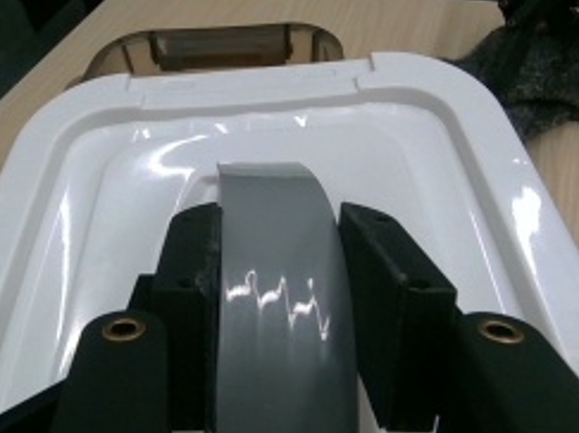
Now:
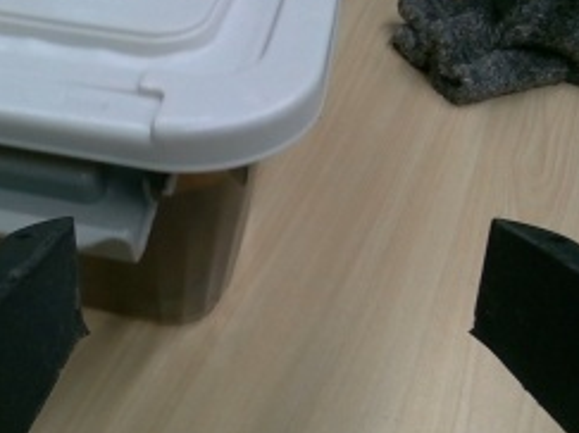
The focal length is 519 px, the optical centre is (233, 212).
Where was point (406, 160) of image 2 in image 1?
hidden
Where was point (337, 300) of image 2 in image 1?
hidden
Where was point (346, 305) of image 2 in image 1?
hidden
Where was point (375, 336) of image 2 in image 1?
hidden
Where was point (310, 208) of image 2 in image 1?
hidden
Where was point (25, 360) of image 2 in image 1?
on the gripper
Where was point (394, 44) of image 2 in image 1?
hidden
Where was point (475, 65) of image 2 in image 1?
hidden
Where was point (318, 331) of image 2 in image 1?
hidden
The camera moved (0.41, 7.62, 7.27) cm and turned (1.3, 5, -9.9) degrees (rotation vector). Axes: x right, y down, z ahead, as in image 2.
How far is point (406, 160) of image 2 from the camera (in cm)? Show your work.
In image 1: hidden, so can't triangulate
Depth by eye ≈ 31.7 cm
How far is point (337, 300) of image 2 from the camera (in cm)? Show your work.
In image 1: hidden, so can't triangulate
Depth by eye ≈ 24.8 cm
